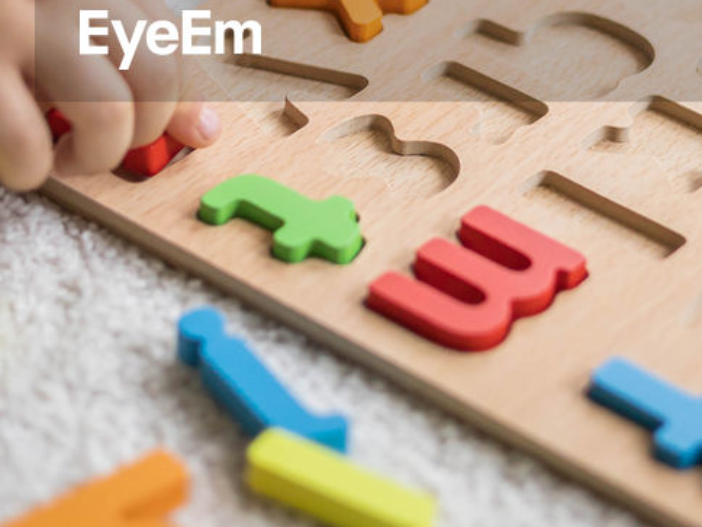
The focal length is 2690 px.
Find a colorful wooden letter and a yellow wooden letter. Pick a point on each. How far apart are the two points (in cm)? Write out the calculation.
Colorful wooden letter: at (477, 282), depth ~ 58.7 cm
Yellow wooden letter: at (340, 491), depth ~ 54.0 cm
Gap across the image ~ 4.8 cm
Depth gap = 58.7 - 54.0 = 4.7 cm
Total distance = sqrt(gap across the image**2 + depth gap**2) = sqrt(4.8**2 + 4.7**2) = 6.7 cm
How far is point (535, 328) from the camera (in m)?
0.58
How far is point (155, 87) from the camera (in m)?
0.60
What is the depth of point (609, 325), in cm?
58.4
